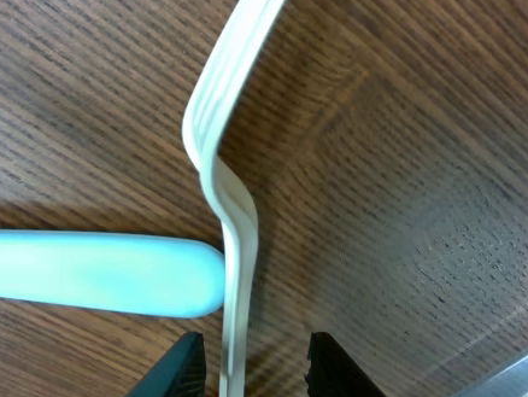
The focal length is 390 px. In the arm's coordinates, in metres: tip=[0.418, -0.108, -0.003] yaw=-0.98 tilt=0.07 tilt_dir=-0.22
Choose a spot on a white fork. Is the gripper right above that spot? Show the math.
White fork: at (224, 76)
Spot straight below the gripper: (255, 319)
Offset right in the picture ≈ -0.006 m
Offset up in the picture ≈ 0.062 m
Picture right, in the arm's axes = (cos(yaw), sin(yaw)) = (cos(-0.98), sin(-0.98)) = (0.557, -0.830)
Picture up, in the arm's axes = (-sin(yaw), cos(yaw)) = (0.830, 0.557)
Move = offset right · picture right + offset up · picture up = -0.006 · (0.557, -0.830) + 0.062 · (0.830, 0.557) = (0.048, 0.040) m
Target = tip + move = (0.418, -0.108) + (0.048, 0.040) = (0.466, -0.068) m
Length of the move = √(0.048² + 0.040²) = 0.062 m
Lined up (within 0.02 m)? 0.062 ≥ 0.02, so no
